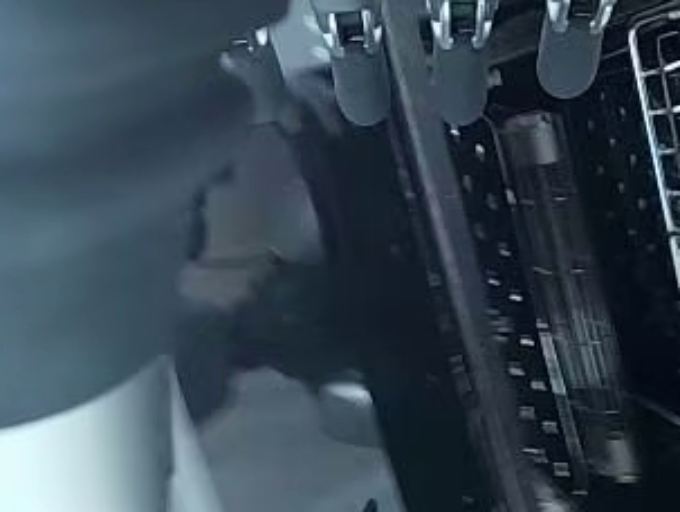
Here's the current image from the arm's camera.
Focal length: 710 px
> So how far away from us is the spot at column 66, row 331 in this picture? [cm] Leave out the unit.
7.0
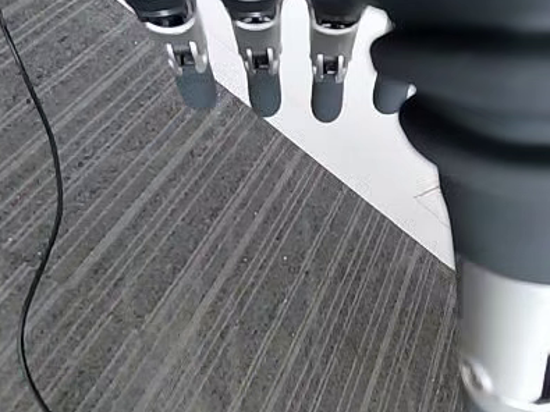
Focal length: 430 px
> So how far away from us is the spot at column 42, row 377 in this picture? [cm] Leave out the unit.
53.0
